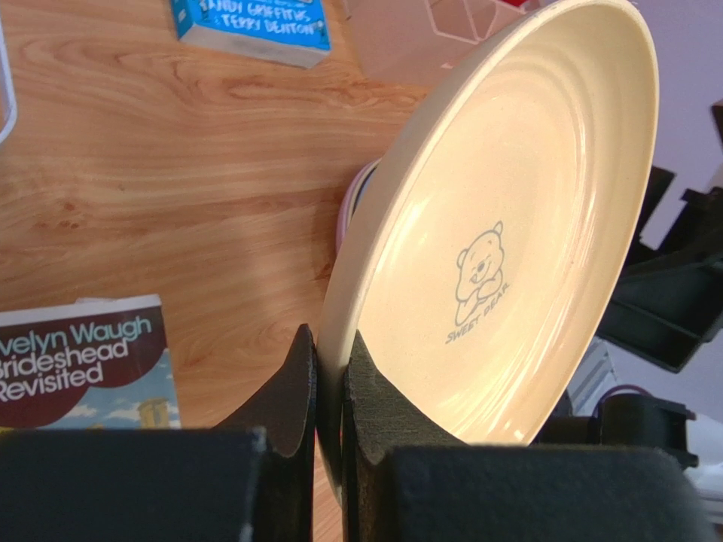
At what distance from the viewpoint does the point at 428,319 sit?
172 millimetres

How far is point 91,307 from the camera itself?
24.4cm

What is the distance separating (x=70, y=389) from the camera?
0.228 m

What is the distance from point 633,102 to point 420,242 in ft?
0.340

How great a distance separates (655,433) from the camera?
48.7 cm

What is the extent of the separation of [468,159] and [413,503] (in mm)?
136

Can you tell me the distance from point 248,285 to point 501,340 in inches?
7.65

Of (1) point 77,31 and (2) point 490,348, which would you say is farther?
(1) point 77,31

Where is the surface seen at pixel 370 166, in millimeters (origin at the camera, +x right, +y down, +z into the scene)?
(7, -89, 420)

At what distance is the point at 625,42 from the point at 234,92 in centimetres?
28.9

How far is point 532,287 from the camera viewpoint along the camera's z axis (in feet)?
0.709

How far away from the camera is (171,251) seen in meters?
0.309

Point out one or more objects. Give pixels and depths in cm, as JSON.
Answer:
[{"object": "cream plate", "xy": [502, 226], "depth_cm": 18.5}]

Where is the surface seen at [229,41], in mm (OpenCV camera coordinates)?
(-100, -172, 362)

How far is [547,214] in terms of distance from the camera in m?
0.203

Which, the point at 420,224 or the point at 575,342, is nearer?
the point at 420,224

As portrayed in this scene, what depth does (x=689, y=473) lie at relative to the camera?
0.464 metres

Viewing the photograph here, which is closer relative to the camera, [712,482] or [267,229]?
[267,229]
